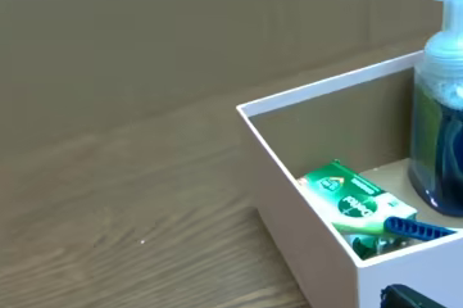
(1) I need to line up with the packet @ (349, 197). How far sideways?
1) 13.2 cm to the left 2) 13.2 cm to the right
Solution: 2)
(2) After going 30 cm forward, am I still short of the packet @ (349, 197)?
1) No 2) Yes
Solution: 1)
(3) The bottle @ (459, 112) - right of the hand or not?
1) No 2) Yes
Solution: 2)
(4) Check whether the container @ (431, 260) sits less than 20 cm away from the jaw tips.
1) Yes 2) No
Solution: 1)
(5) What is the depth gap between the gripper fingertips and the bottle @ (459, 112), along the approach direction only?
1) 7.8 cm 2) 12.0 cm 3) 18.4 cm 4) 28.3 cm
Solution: 3)
